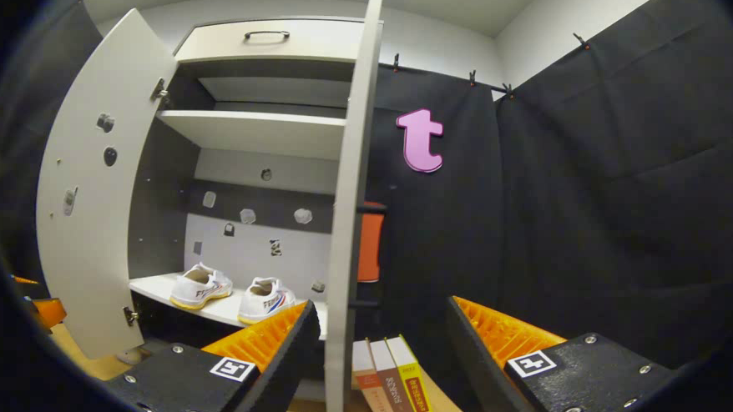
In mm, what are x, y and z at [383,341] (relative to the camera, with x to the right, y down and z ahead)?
(38, 392, 597)

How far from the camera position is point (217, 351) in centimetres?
8.7

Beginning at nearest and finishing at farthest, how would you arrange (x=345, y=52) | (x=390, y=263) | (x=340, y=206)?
(x=340, y=206) → (x=345, y=52) → (x=390, y=263)

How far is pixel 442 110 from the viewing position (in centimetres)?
100.4

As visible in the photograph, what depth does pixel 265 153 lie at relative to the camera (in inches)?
29.72

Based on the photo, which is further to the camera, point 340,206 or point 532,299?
point 532,299

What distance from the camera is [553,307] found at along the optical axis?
2.115 feet

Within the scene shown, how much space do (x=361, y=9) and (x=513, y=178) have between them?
5.948ft

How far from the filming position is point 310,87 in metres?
0.62

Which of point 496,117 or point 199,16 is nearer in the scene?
point 496,117

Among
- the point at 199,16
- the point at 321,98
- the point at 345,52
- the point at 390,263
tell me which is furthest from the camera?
the point at 199,16

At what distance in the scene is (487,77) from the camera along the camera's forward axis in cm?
163.6

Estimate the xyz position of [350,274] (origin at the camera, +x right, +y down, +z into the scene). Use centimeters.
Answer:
(-1.3, 6.1, 20.2)

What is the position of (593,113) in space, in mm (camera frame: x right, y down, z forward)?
(719, -306, 563)

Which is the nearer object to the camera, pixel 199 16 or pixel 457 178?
pixel 457 178

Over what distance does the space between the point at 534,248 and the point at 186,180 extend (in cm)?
115.6

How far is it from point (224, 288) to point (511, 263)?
924 millimetres

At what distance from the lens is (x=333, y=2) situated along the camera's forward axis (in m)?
1.49

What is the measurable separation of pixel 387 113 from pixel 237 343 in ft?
3.32

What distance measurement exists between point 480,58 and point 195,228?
2213mm

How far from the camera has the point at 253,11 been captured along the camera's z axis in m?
1.35

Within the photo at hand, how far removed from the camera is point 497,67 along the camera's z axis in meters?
1.67

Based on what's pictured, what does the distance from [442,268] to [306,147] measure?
25.12 inches
